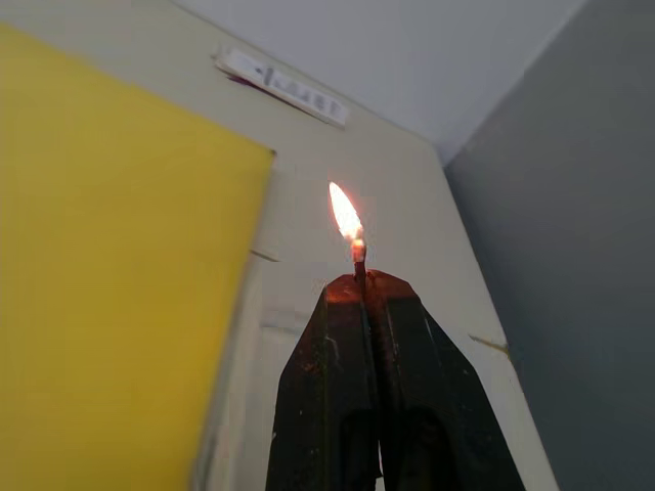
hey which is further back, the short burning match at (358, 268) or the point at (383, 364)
My answer is the short burning match at (358, 268).

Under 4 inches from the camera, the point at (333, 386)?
yes

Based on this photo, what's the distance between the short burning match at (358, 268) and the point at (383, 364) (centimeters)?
I get 3.0 centimeters.

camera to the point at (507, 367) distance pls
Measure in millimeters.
Close to 338 millimeters.

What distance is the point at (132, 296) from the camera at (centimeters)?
Looks like 19.5 centimeters.

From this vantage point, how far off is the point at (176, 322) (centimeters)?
Roughly 19.7 centimeters from the viewpoint.

